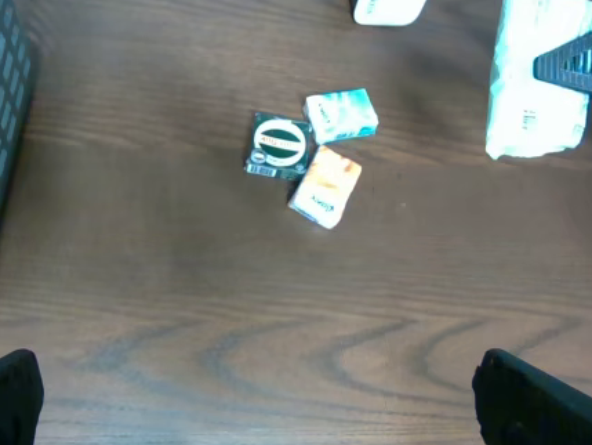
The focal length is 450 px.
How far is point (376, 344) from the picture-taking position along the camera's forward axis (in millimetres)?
455

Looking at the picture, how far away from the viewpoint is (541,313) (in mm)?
508

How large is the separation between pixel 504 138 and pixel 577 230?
12.16 inches

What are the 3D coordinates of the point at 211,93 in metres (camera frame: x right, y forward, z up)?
(-0.098, 0.507, 0.148)

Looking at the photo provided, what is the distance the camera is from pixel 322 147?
0.483 metres

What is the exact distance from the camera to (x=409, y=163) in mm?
533

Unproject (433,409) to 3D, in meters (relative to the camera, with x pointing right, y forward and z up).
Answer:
(0.132, 0.447, -0.181)

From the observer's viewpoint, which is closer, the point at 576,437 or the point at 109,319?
the point at 576,437

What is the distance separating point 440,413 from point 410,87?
0.374m

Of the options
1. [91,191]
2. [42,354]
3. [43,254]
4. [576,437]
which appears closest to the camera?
[576,437]

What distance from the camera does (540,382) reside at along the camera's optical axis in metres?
0.080

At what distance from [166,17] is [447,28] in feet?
1.223

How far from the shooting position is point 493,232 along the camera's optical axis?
0.527 meters

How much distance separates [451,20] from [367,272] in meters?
0.385

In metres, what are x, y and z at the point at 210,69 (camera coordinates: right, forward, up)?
(-0.101, 0.518, 0.179)

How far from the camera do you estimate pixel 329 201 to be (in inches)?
18.24

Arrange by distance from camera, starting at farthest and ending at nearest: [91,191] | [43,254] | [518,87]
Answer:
[91,191]
[43,254]
[518,87]

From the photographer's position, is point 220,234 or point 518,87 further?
point 220,234

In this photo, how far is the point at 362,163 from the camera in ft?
1.705

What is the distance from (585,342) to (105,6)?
26.15 inches

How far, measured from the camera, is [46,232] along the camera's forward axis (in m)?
0.417

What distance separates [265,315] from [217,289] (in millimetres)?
54

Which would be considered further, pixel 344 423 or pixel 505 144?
pixel 344 423
